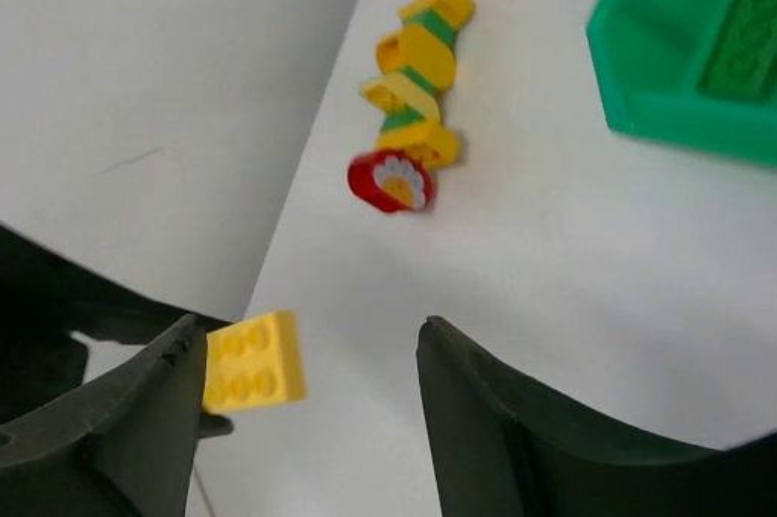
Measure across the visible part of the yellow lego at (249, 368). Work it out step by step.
Actual size ≈ 3.0 cm
Edges: (242, 321), (256, 405)
Size in pixels = sqrt((256 - 242)^2 + (405 - 321)^2) = 85 px
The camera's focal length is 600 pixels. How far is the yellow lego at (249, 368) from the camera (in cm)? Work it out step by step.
Distance = focal length * actual size / size in pixels = 600 * 3.0 / 85 = 21.2 cm
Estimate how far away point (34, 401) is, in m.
0.233
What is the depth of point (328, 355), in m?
0.562
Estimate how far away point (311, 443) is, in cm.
55.3
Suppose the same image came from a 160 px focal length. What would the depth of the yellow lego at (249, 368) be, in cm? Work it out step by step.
Distance = focal length * actual size / size in pixels = 160 * 3.0 / 85 = 5.6 cm
